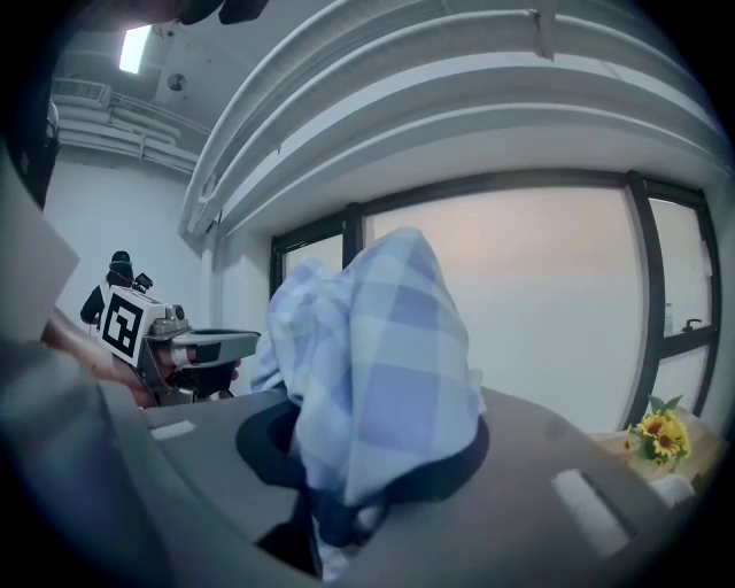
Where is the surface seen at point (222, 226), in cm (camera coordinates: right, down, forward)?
(-159.2, -71.8, 151.8)

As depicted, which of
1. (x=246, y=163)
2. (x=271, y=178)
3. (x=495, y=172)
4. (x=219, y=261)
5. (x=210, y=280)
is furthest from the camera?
(x=219, y=261)

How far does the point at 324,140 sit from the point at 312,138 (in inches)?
2.36

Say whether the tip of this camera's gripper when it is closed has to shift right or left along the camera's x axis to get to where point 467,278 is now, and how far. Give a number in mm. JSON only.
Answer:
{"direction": "right", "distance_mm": 483}

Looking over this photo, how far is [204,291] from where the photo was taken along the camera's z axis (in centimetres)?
139.0

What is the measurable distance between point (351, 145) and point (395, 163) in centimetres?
27.5

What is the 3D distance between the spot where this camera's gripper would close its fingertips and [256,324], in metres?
1.593

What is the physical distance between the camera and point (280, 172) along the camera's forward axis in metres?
0.913

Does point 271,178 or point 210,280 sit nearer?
point 271,178

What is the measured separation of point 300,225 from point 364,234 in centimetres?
58.6

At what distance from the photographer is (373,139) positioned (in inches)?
25.42

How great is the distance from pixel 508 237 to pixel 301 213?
47.59 inches

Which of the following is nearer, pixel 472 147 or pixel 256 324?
pixel 472 147

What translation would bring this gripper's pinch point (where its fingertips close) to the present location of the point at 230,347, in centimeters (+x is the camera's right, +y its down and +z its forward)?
(-14.3, 0.8, 5.1)

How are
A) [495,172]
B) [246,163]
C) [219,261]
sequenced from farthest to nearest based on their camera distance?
1. [219,261]
2. [246,163]
3. [495,172]

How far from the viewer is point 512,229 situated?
633 mm

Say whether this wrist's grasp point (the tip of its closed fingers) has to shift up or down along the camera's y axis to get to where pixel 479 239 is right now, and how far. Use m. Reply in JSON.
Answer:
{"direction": "up", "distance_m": 0.301}

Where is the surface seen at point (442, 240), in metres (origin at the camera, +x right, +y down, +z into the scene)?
(0.384, -0.258, 0.813)

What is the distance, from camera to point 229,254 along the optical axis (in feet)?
5.063

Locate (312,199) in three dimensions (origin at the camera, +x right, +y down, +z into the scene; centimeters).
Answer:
(-31.3, -54.2, 91.9)

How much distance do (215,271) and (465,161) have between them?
245.0 cm

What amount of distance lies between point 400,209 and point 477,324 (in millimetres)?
739

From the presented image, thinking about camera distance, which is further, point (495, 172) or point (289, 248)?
point (289, 248)

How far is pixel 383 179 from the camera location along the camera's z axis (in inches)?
30.04

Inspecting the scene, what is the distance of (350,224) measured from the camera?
3.296ft

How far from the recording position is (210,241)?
142.8 cm

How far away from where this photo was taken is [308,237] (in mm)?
1226
